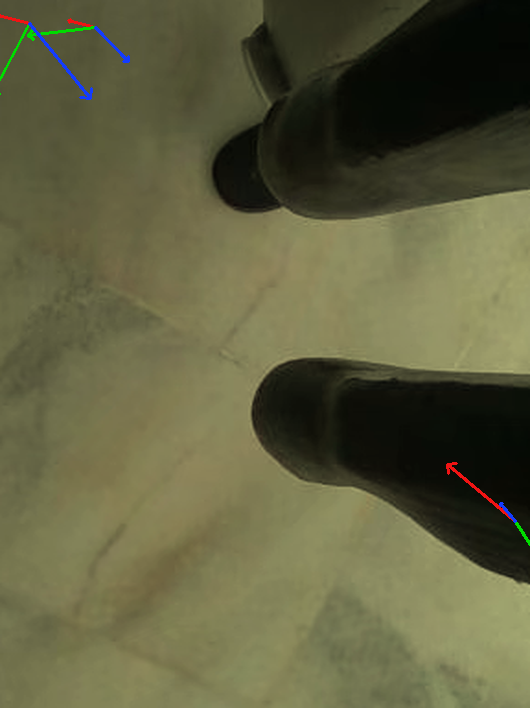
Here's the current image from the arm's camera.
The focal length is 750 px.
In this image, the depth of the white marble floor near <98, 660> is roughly 25.8 inches.
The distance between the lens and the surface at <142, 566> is 25.3 inches.
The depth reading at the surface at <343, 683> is 26.9 inches.
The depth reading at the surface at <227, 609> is 25.9 inches.
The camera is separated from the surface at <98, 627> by 25.6 inches.
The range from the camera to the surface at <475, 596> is 27.2 inches.
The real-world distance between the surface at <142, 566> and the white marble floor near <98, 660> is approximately 3.7 inches.
